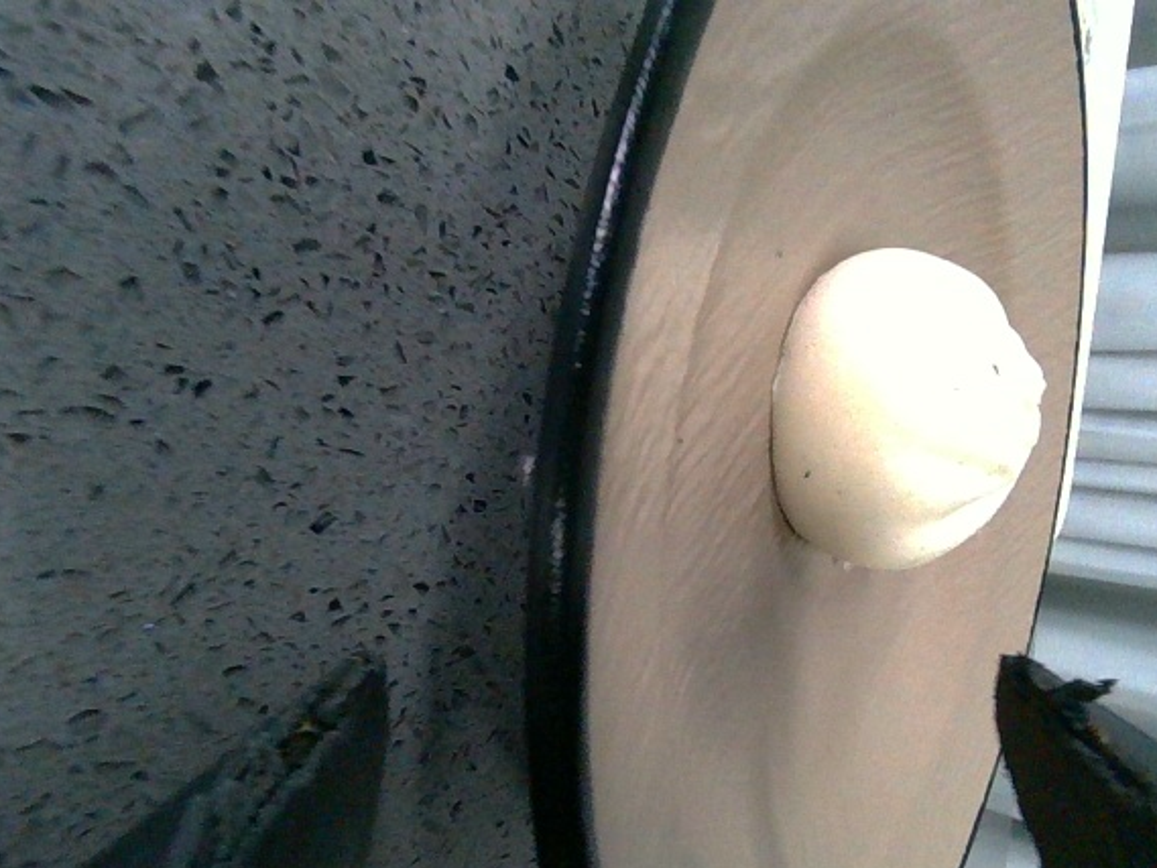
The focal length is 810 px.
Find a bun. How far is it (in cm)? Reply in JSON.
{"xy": [905, 407], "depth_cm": 12.5}
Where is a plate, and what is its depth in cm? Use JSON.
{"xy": [692, 671], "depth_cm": 12.9}
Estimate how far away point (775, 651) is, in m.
0.156
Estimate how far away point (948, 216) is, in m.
0.179
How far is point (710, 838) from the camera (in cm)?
12.7
